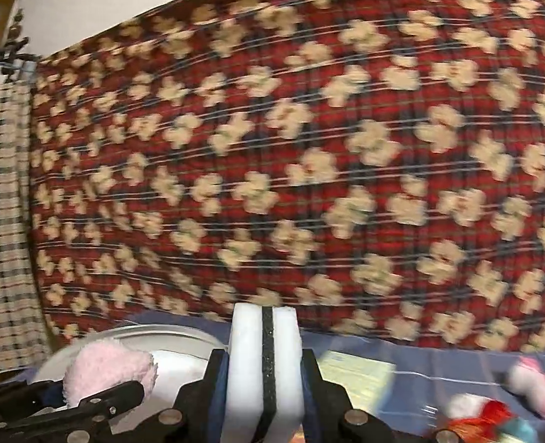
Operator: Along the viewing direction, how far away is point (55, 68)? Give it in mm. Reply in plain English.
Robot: The distance between the lens and point (55, 68) is 727 millimetres.
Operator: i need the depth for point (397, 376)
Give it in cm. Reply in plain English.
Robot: From where the picture was taken, point (397, 376) is about 37.9 centimetres away.
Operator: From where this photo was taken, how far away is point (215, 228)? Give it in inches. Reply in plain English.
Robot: Point (215, 228) has a depth from the camera of 22.1 inches.
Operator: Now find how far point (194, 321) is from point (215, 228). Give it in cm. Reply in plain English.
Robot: Measured point to point, point (215, 228) and point (194, 321) are 21.7 centimetres apart.
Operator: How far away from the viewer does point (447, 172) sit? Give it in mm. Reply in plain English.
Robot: The range from the camera to point (447, 172) is 416 millimetres.
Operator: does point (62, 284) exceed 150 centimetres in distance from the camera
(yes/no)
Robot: no
